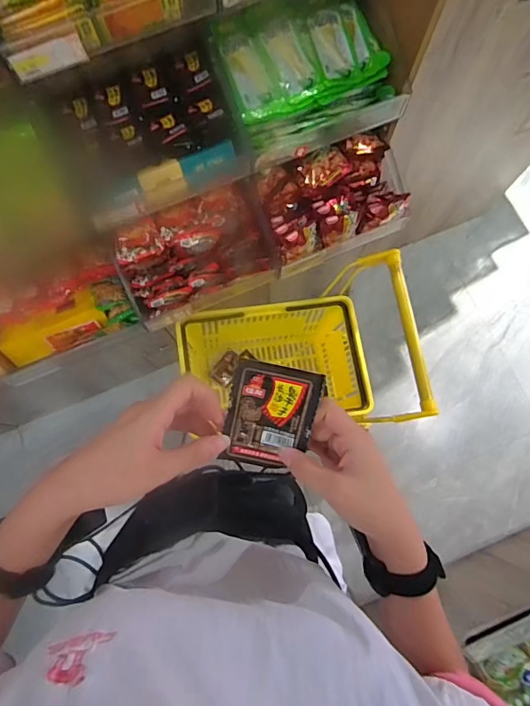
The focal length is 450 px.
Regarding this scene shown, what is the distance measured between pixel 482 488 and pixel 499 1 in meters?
1.26

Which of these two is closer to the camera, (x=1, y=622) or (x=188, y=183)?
(x=1, y=622)

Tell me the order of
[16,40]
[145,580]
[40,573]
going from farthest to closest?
[16,40]
[145,580]
[40,573]

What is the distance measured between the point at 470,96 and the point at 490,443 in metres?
1.01

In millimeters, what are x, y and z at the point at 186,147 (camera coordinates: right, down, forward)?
(-132, -347, 767)

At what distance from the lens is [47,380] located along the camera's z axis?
1466 mm

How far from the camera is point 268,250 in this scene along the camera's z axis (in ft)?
3.14

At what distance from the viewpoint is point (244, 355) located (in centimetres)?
119.2

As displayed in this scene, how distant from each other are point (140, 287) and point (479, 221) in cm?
125.0

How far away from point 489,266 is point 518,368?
0.36 meters

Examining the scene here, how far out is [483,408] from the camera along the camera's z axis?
1.48 m

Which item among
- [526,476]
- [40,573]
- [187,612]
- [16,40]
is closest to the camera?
[187,612]

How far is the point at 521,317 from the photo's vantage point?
1.54 metres

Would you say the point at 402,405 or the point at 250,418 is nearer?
the point at 250,418

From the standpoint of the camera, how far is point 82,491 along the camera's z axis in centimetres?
32.7

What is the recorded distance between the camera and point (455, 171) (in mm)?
1190

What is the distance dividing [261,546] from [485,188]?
140.0 centimetres

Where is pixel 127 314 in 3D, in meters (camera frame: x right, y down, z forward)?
(-0.289, -0.080, 0.950)

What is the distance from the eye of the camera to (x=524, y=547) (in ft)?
4.36

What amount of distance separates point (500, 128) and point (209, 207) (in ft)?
2.37

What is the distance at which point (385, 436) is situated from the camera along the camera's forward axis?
1.45m

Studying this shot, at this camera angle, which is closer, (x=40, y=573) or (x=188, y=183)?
(x=40, y=573)

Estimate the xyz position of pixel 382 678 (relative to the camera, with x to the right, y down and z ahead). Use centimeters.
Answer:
(7.4, 20.6, 28.6)
